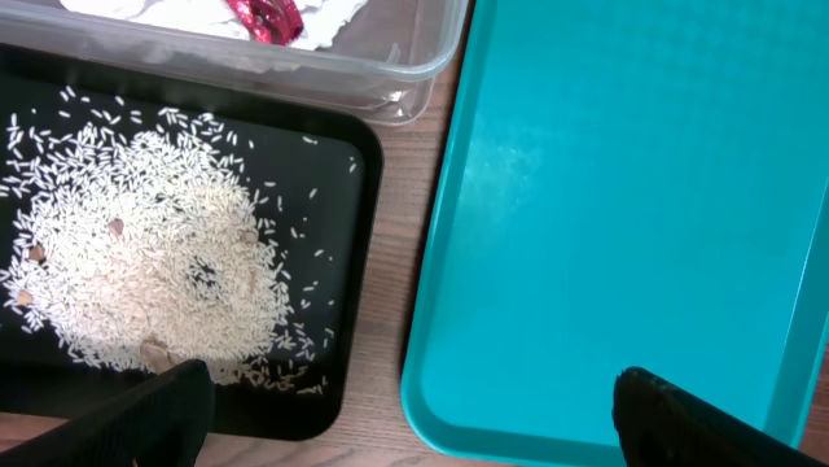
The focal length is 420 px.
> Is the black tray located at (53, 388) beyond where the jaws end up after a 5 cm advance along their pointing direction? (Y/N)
Y.
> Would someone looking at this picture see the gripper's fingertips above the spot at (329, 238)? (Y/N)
N.
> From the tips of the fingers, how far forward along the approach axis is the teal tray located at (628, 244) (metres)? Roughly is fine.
0.19
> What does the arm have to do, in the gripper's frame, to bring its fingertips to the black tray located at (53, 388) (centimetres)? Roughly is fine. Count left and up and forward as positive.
[+22, -12, +11]
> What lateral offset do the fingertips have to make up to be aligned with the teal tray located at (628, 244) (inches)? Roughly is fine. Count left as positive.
-6
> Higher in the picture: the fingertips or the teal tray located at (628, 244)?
The teal tray located at (628, 244).
